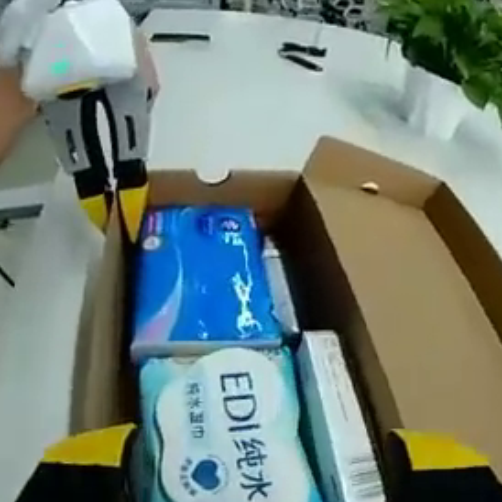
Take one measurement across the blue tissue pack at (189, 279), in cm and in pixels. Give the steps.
Real size: about 9.5 cm
Edges: (135, 285), (265, 273)
Apparent size = sqrt((265 - 135)^2 + (285 - 273)^2) = 131 px
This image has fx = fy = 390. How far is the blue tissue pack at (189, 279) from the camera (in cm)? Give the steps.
Depth = focal length * real size / apparent size = 390 * 9.5 / 131 = 28.3 cm
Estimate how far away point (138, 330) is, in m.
0.24
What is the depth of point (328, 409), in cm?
20.9
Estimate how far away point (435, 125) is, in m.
0.69
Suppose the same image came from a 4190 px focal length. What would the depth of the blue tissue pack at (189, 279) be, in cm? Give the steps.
Depth = focal length * real size / apparent size = 4190 * 9.5 / 131 = 303.9 cm
